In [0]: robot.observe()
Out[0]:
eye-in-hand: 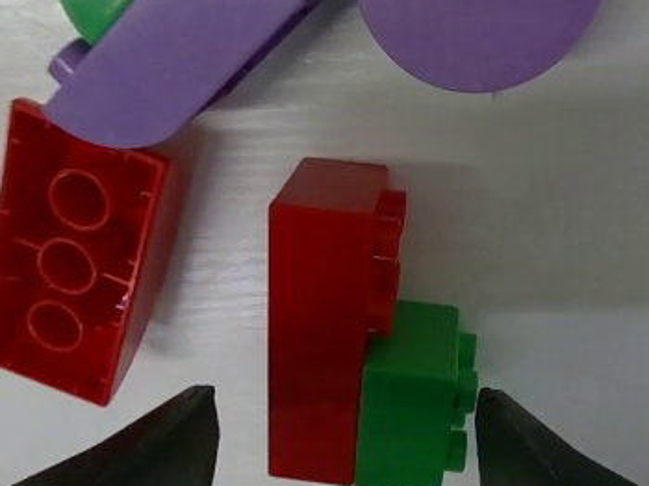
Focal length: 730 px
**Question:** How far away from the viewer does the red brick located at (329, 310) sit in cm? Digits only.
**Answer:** 13.9

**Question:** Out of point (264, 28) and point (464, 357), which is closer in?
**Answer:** point (264, 28)

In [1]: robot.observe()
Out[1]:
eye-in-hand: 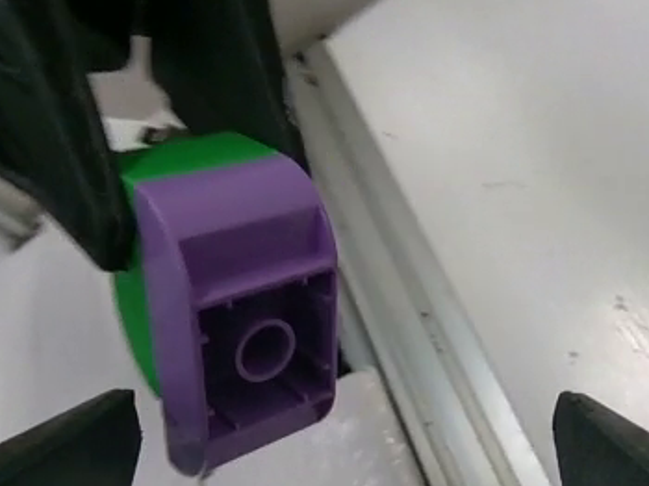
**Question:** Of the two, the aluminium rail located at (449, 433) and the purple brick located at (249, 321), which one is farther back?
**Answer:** aluminium rail

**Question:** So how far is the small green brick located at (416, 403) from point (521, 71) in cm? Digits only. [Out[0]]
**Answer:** 6.7

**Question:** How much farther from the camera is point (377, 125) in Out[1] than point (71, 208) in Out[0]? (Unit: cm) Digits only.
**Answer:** 44.8

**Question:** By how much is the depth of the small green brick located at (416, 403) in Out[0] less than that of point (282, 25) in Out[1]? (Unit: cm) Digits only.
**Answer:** 59.3

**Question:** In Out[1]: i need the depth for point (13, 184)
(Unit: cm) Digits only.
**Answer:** 15.8

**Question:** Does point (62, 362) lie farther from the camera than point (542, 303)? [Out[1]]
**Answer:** Yes.

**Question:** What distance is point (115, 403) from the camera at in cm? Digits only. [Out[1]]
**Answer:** 13.8

